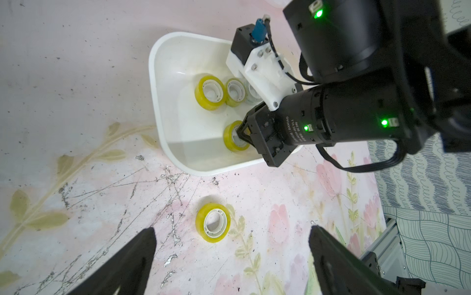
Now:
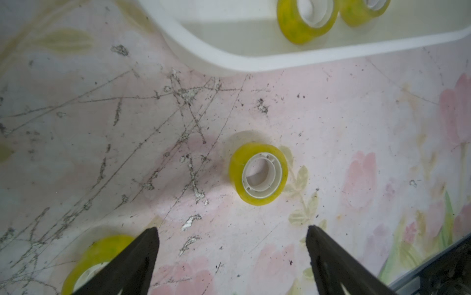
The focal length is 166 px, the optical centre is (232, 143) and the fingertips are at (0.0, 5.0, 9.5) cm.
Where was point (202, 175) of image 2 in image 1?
[179, 225]
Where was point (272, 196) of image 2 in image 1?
[222, 235]
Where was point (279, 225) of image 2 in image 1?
[228, 259]
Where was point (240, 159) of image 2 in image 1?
[202, 213]
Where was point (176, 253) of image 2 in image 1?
[159, 285]
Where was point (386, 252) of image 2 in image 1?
[306, 276]
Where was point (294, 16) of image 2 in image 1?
[230, 140]
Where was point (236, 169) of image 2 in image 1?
[200, 220]
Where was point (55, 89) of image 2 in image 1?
[102, 180]
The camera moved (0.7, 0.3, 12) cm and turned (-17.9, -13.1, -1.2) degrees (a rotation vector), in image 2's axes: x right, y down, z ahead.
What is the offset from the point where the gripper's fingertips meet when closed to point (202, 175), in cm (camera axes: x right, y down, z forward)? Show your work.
Match in image 1: (179, 225)
Lens distortion: small
Corrected for the turn = (179, 225) rotated by (17.9, 13.1, 1.2) degrees = (221, 165)
Parallax in x = 221 - 202 = 19 px
Pixels from centre = 221 - 232 = -11 px
Depth = (focal length * move right - pixels from centre * move ahead) / parallax = (166 * 0.7 - (-11) * 12) / 19 = (116.2 - (-132)) / 19 = 248.2 / 19 = 13.1 cm
Right of the camera: about -2.4 cm
Down from the camera: about 2.3 cm
Offset = (right, down, depth) - fingertips = (-2.4, 2.3, 13.1) - (0.0, 5.0, 9.5) = (-2.4, -2.7, 3.6) cm
Would the fingertips close on that exact spot? no
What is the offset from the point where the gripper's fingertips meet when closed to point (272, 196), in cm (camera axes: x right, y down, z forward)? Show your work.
Match in image 1: (222, 235)
Lens distortion: small, but non-square pixels can throw off triangulation
Estimated depth: about 14.0 cm
Right of the camera: about 3.3 cm
Down from the camera: about 4.2 cm
Offset = (right, down, depth) - fingertips = (3.3, 4.2, 14.0) - (0.0, 5.0, 9.5) = (3.3, -0.8, 4.5) cm
Would the fingertips close on that exact spot? no
